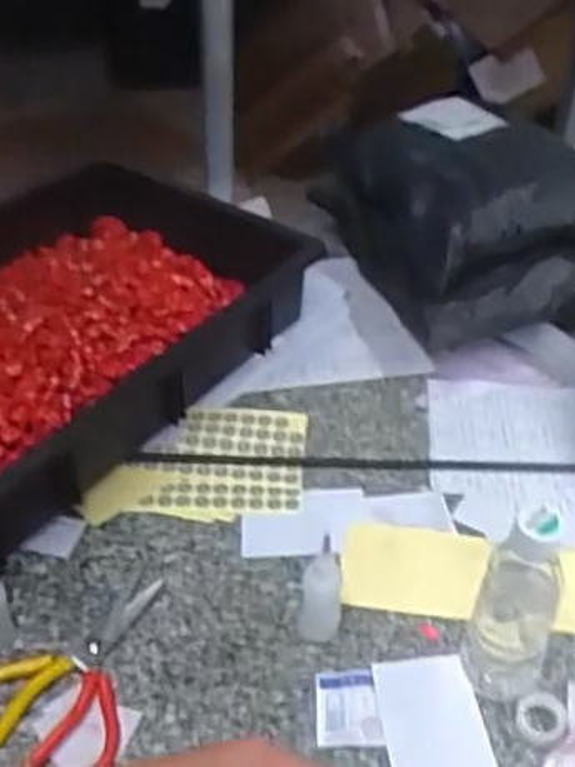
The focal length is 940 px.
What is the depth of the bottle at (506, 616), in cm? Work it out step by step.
Edge pixels: (541, 505), (490, 700)
True span: about 14.1 cm
Apparent span = sqrt((541 - 490)^2 + (700 - 505)^2) = 202 px
Depth = focal length * true span / apparent span = 940 * 14.1 / 202 = 65.6 cm
